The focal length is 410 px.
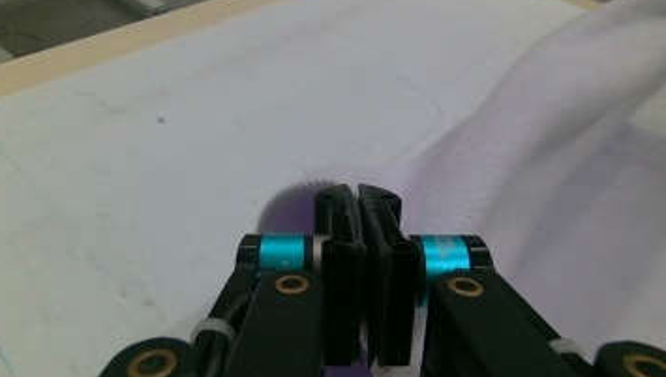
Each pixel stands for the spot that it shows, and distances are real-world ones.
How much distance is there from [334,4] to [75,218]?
355mm

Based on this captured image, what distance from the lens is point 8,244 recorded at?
0.208 m

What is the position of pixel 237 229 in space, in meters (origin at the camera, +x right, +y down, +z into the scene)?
(-0.056, 0.024, 0.236)

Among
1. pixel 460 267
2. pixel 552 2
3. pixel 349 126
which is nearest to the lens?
pixel 460 267

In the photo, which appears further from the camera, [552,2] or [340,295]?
[552,2]

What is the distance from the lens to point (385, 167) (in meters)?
0.289

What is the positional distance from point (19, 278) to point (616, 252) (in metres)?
0.348

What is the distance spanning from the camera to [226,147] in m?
0.281

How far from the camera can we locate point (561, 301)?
236 millimetres

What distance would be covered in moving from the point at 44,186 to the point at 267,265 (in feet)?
0.735

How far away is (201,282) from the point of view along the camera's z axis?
0.210 m

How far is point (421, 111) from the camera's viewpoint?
0.341 m

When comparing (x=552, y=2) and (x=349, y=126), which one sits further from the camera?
(x=552, y=2)

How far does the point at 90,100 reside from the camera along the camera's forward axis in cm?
29.6

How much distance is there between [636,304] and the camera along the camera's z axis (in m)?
0.242

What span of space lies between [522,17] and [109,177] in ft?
1.598

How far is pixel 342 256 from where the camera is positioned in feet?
0.264

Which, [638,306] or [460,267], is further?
[638,306]

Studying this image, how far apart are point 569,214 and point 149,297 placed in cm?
27.1

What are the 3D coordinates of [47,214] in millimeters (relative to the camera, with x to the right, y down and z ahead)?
(-164, 15, 224)

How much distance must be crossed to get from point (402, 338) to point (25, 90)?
0.340 meters

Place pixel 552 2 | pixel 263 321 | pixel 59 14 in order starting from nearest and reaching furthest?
1. pixel 263 321
2. pixel 552 2
3. pixel 59 14

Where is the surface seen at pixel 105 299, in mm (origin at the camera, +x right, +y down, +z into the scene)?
(-114, 55, 196)
